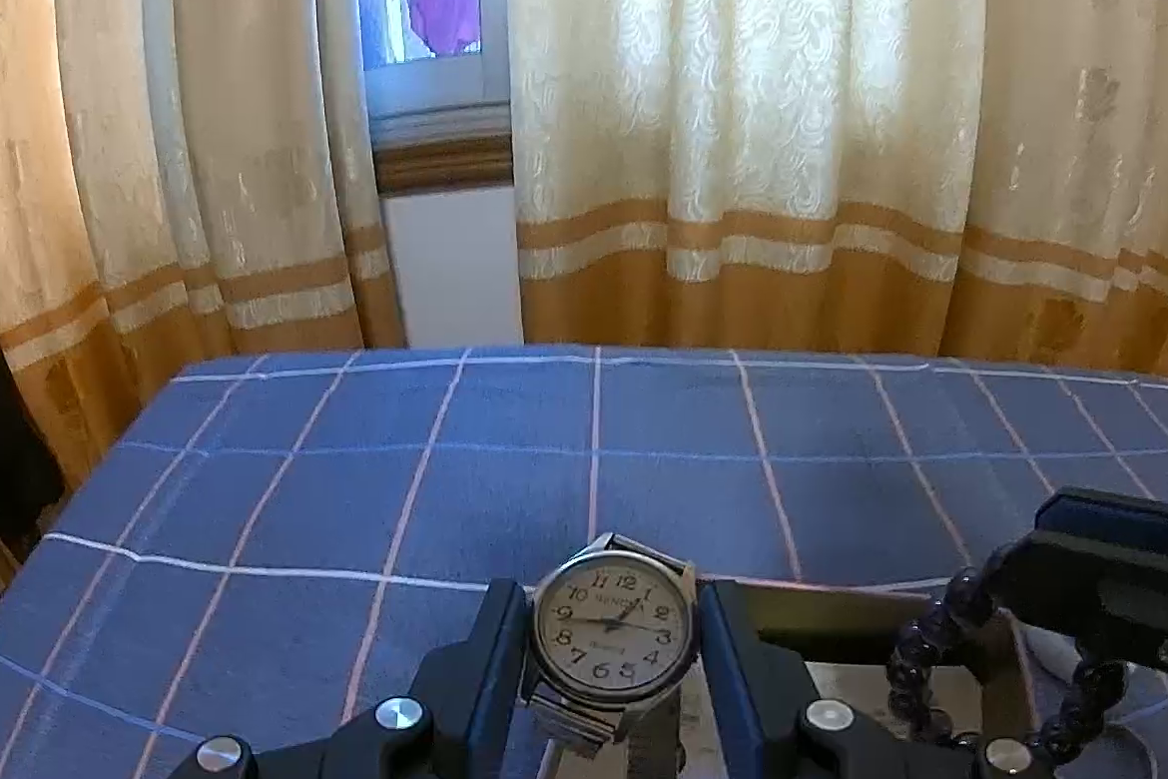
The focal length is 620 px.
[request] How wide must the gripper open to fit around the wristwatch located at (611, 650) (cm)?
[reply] 3.1 centimetres.
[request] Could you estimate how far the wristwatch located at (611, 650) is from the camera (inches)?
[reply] 4.5 inches.
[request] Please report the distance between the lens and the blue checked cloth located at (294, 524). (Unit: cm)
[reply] 27.7 centimetres.
